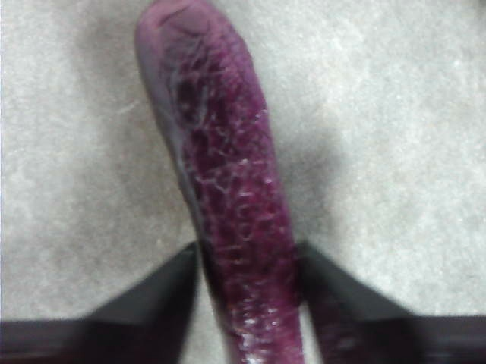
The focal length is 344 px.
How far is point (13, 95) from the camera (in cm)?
14.9
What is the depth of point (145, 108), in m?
0.155
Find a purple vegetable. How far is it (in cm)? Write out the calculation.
Location: (229, 205)
Edges: (184, 196), (276, 166)
Span in the image = √((276 - 184)² + (196 - 166)²) = 97 px
Physical span ≈ 3.3 cm
Distance = focal length × physical span / span in the image = 344 × 3.3 / 97 = 11.7 cm
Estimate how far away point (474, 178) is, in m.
0.169
